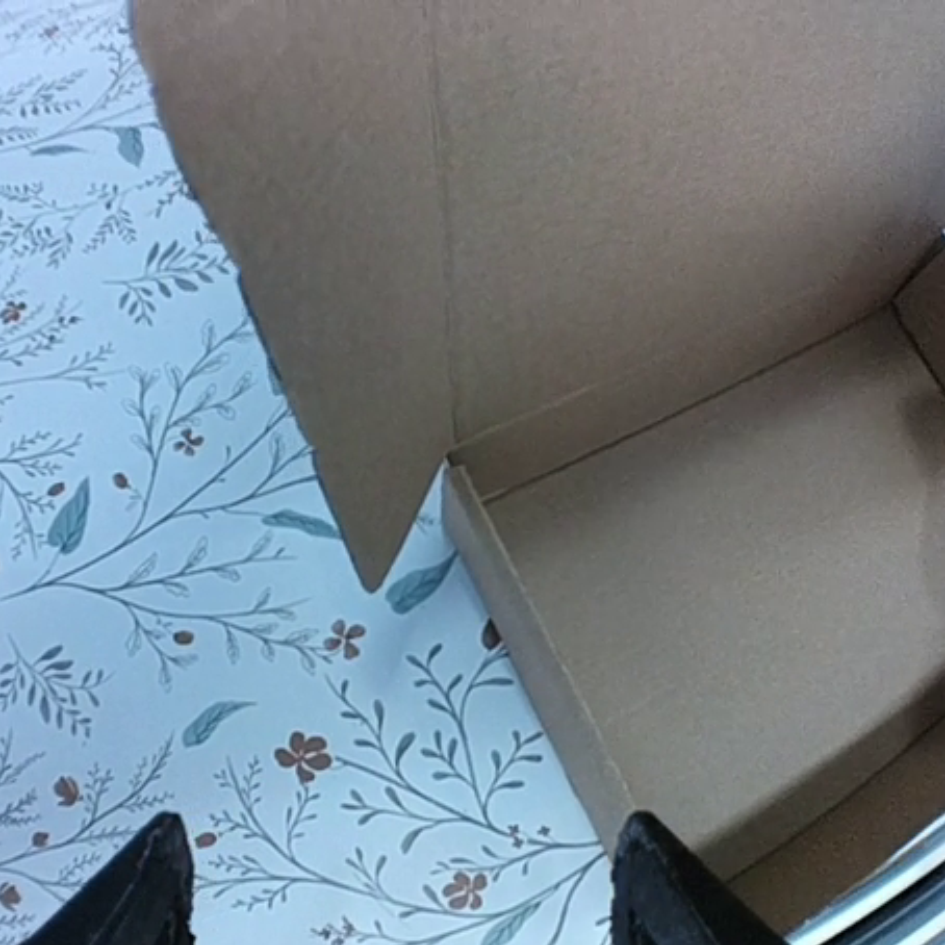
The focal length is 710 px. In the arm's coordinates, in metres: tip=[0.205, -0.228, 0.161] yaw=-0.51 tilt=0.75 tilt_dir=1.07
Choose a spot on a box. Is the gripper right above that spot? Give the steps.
Box: pixel (604, 254)
Going straight down, the gripper lands at: (409, 772)
Offset right in the picture ≈ 0.048 m
Offset up in the picture ≈ 0.124 m
Picture right, in the arm's axes = (cos(yaw), sin(yaw)) = (cos(-0.51), sin(-0.51)) = (0.873, -0.488)
Picture up, in the arm's axes = (-sin(yaw), cos(yaw)) = (0.488, 0.873)
Move = offset right · picture right + offset up · picture up = 0.048 · (0.873, -0.488) + 0.124 · (0.488, 0.873) = (0.102, 0.085) m
New position = tip + move = (0.205, -0.228) + (0.102, 0.085) = (0.307, -0.143) m
Length of the move = √(0.102² + 0.085²) = 0.133 m
Lined up (within 0.02 m)? 0.133 ≥ 0.02, so no
